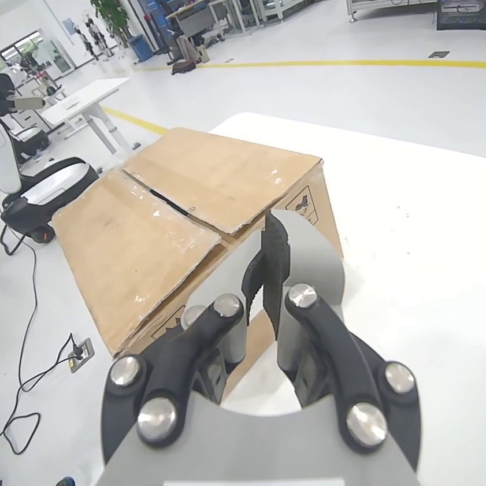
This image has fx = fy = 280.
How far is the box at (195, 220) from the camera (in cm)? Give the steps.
Real size ≈ 26.2 cm
Edges: (76, 279), (321, 159)
Apparent size = √((321 - 76)² + (279 - 159)²) = 273 px
Distance from the camera = focal length × real size / apparent size = 280 × 26.2 / 273 = 26.9 cm
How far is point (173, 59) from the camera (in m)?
4.626
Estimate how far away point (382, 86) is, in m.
1.893
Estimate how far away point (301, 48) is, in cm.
293.7
